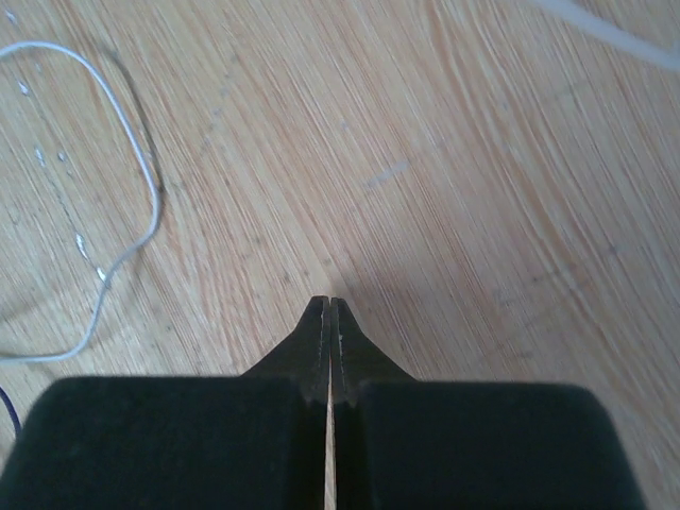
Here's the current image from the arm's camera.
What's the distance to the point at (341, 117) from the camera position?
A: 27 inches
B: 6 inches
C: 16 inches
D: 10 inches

B

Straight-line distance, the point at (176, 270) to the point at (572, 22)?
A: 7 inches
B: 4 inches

A

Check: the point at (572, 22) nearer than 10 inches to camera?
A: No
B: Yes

B

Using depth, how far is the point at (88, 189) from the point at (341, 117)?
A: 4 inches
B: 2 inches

A

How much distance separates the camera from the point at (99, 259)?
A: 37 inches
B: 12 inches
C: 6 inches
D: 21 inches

C

